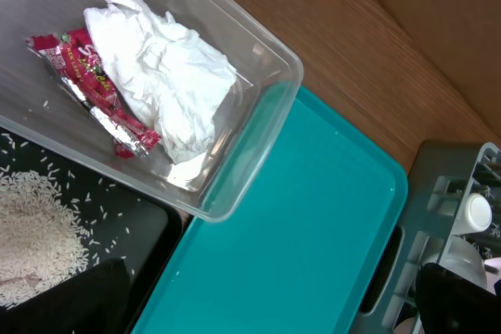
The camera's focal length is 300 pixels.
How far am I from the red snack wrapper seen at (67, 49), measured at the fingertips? 294 mm
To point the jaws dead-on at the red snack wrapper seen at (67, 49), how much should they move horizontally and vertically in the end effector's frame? 188 mm to the left; 49 mm up
